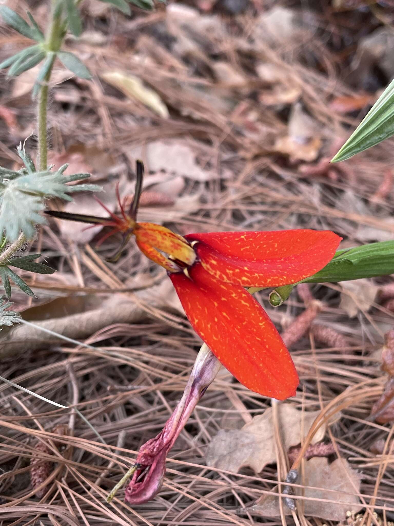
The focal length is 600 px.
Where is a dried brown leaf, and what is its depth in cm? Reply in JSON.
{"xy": [260, 439], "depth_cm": 21.3}
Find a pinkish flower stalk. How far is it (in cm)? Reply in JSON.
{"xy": [170, 432], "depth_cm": 17.9}
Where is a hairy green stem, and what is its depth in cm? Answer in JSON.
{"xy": [43, 95], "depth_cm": 17.8}
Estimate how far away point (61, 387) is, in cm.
23.0
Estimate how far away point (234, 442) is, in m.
0.211
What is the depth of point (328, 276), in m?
0.194
